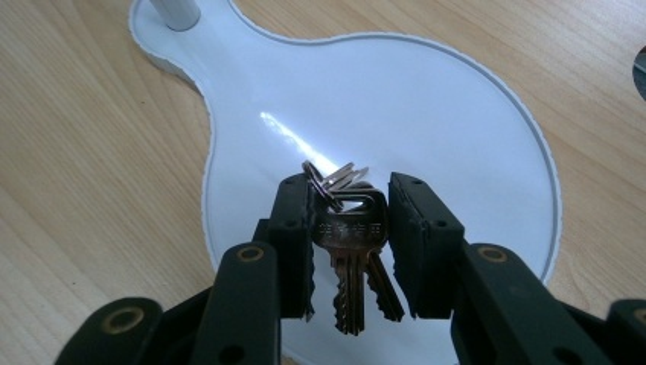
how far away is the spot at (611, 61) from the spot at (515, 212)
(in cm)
10.7 centimeters
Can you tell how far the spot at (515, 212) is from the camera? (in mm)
154 millimeters
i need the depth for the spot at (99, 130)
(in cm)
18.4 centimeters
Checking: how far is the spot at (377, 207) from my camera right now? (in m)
0.099 meters
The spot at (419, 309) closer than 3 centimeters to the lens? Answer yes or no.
no
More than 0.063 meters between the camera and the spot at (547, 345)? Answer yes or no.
no
